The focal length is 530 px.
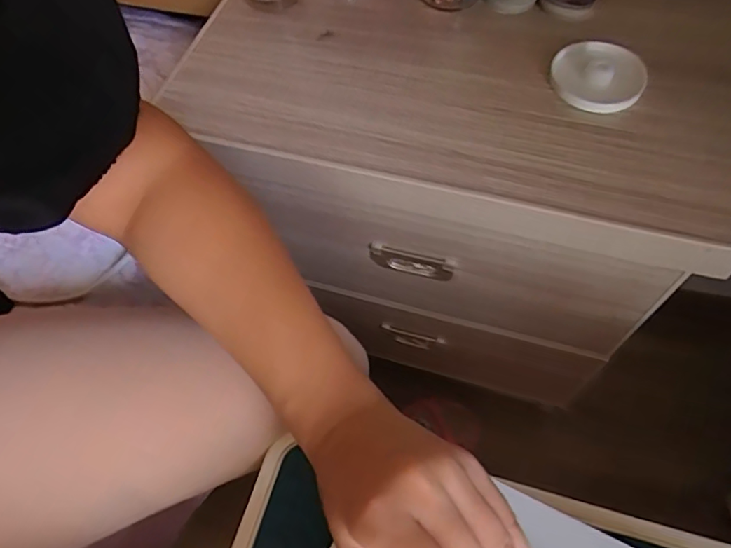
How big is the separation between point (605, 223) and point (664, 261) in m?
0.059

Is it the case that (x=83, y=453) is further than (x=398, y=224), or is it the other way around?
(x=398, y=224)

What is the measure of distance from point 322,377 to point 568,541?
0.155 m

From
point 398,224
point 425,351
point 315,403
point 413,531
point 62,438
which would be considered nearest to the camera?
point 413,531

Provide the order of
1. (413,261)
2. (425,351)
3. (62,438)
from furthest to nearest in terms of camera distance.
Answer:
(425,351)
(413,261)
(62,438)

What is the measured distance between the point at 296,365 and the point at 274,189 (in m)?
0.200

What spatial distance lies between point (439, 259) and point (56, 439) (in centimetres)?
30.3

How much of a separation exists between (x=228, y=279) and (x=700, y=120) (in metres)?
0.356

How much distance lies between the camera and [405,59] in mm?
430

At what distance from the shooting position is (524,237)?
1.290 feet

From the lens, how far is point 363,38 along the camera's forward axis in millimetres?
451

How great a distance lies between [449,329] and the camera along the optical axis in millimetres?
582

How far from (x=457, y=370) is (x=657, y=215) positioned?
37.3 cm

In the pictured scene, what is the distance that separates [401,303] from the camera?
560 mm

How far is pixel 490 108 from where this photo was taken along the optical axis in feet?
1.309

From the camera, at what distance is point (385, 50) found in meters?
0.439

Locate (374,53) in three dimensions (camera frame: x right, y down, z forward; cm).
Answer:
(0.8, -18.3, 43.9)

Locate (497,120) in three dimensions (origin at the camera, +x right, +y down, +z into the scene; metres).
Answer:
(0.099, -0.114, 0.393)

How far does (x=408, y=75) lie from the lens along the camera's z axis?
423 millimetres

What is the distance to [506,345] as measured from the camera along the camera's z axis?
57.6 centimetres

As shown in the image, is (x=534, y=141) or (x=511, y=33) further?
(x=511, y=33)

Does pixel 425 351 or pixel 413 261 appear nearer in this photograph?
pixel 413 261

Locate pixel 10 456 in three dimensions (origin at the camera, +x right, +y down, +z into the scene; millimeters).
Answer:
(-202, 104, 312)
